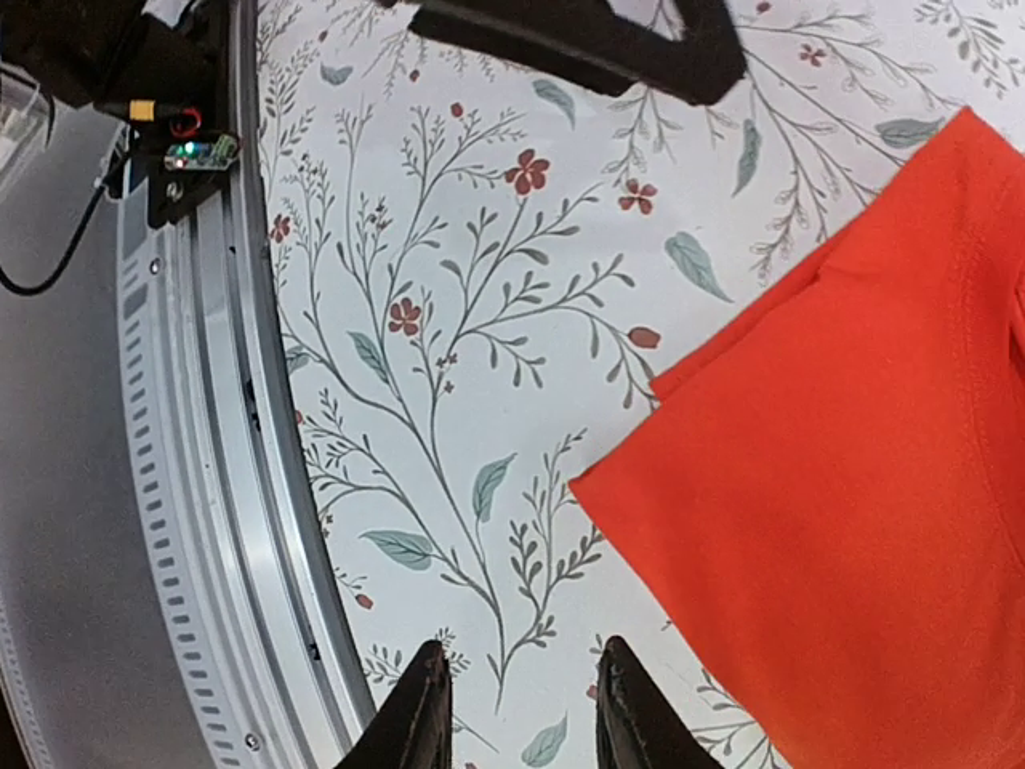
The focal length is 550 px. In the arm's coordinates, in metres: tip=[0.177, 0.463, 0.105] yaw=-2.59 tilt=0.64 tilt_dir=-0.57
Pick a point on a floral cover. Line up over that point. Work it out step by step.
Floral cover: pixel (466, 321)
Spot straight below the gripper: (604, 561)
Gap right in the picture ≈ -0.050 m
Gap up in the picture ≈ 0.091 m
Picture right, in the arm's axes = (cos(yaw), sin(yaw)) = (cos(-2.59), sin(-2.59)) = (-0.852, -0.524)
Picture up, in the arm's axes = (-sin(yaw), cos(yaw)) = (0.524, -0.852)
Move = gap right × picture right + gap up × picture up = -0.050 × (-0.852, -0.524) + 0.091 × (0.524, -0.852) = (0.090, -0.051) m
Target = tip + move = (0.177, 0.463) + (0.090, -0.051) = (0.267, 0.412) m
Length of the move = √(0.090² + (-0.051)²) = 0.103 m
Already lined up (within 0.02 m)? 0.103 ≥ 0.02, so no
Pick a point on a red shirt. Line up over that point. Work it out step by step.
Red shirt: pixel (897, 465)
Spot straight below the gripper: (604, 561)
Gap right in the picture ≈ 0.098 m
Gap up in the picture ≈ 0.030 m
Picture right, in the arm's axes = (cos(yaw), sin(yaw)) = (cos(-2.59), sin(-2.59)) = (-0.852, -0.524)
Picture up, in the arm's axes = (-sin(yaw), cos(yaw)) = (0.524, -0.852)
Move = gap right × picture right + gap up × picture up = 0.098 × (-0.852, -0.524) + 0.030 × (0.524, -0.852) = (-0.068, -0.077) m
Target = tip + move = (0.177, 0.463) + (-0.068, -0.077) = (0.109, 0.386) m
Length of the move = √((-0.068)² + (-0.077)²) = 0.103 m
Already lined up (within 0.02 m)? 0.103 ≥ 0.02, so no
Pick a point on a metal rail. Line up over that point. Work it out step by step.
Metal rail: pixel (242, 483)
Spot straight below the gripper: (604, 561)
Gap right in the picture ≈ -0.171 m
Gap up in the picture ≈ 0.025 m
Picture right, in the arm's axes = (cos(yaw), sin(yaw)) = (cos(-2.59), sin(-2.59)) = (-0.852, -0.524)
Picture up, in the arm's axes = (-sin(yaw), cos(yaw)) = (0.524, -0.852)
Move = gap right × picture right + gap up × picture up = -0.171 × (-0.852, -0.524) + 0.025 × (0.524, -0.852) = (0.159, 0.068) m
Target = tip + move = (0.177, 0.463) + (0.159, 0.068) = (0.336, 0.531) m
Length of the move = √(0.159² + 0.068²) = 0.173 m
Already lined up (within 0.02 m)? 0.173 ≥ 0.02, so no
